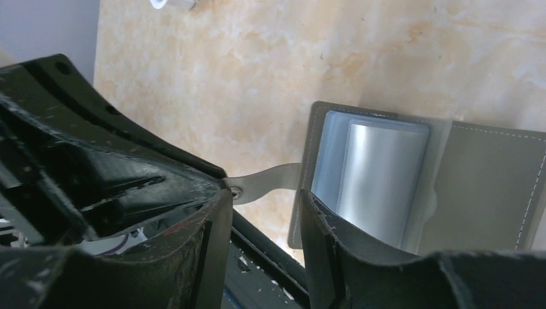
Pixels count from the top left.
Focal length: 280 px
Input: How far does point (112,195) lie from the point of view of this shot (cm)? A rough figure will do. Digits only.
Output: 16
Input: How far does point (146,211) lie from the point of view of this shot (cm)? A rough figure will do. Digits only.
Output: 17
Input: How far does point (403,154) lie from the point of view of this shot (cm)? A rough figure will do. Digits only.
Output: 16
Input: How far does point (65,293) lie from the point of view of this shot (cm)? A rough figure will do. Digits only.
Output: 3
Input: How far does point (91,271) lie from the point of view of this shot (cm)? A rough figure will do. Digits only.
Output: 4
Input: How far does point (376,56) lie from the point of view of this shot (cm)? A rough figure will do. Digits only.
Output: 20
